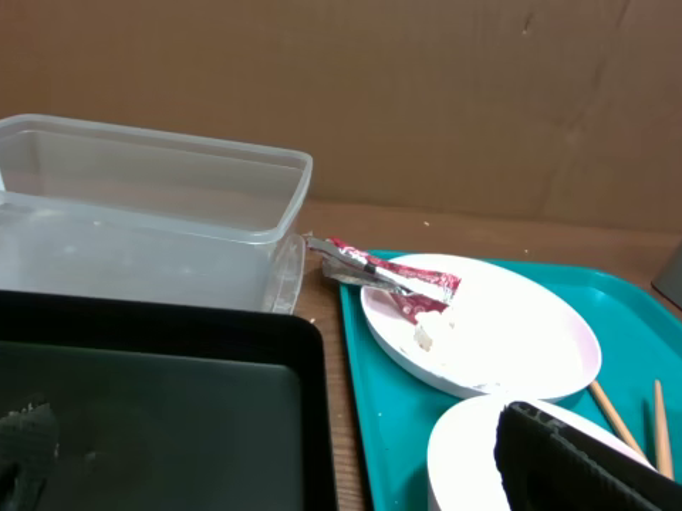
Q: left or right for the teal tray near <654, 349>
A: Right.
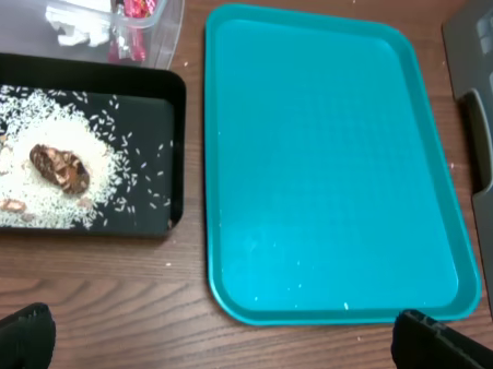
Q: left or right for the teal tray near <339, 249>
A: Right.
